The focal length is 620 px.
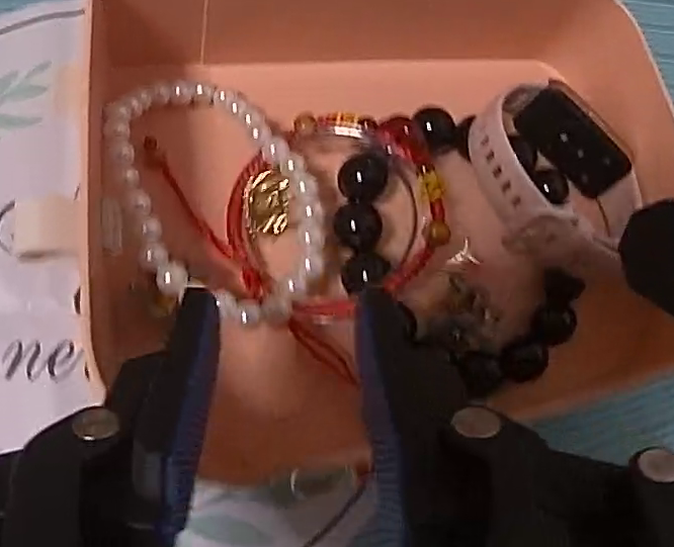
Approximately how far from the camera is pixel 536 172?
0.195 meters

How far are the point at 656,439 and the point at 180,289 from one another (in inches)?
6.58

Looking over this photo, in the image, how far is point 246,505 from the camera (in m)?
0.164

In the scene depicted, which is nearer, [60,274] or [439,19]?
[60,274]

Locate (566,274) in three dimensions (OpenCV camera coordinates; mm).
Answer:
(72, 3, 189)

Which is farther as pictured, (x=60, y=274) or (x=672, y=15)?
(x=672, y=15)

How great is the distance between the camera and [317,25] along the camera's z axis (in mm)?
182

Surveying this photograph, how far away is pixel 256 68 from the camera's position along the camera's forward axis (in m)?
0.197

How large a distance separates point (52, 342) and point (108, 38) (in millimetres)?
92

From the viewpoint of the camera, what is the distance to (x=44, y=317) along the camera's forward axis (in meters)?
0.164

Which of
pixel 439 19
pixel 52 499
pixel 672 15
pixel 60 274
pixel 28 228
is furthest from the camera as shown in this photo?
pixel 672 15

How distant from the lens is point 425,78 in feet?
0.690

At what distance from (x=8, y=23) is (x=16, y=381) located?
0.404 ft

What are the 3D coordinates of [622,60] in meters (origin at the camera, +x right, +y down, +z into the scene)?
(0.102, -0.069, 0.192)

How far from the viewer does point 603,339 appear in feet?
0.647

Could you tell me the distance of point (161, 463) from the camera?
7.8 centimetres

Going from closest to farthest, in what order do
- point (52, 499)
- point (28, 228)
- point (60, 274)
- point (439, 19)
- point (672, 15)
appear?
point (52, 499), point (28, 228), point (60, 274), point (439, 19), point (672, 15)

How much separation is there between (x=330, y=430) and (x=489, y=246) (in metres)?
0.077

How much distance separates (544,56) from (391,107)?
69 mm

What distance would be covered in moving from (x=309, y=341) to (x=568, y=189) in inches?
3.92

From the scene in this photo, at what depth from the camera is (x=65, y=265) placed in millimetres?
169

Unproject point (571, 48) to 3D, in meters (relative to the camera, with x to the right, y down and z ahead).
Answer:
(0.089, -0.080, 0.210)

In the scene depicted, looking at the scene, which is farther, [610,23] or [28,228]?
[610,23]
